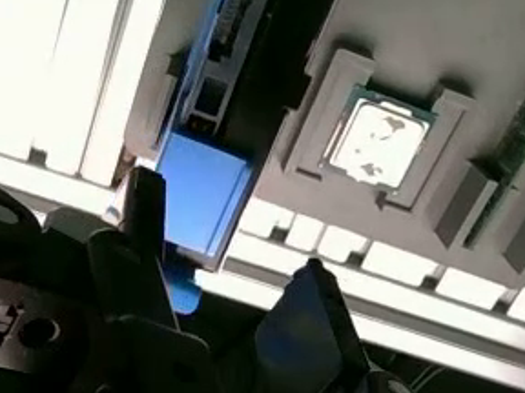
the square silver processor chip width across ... 3.4 cm
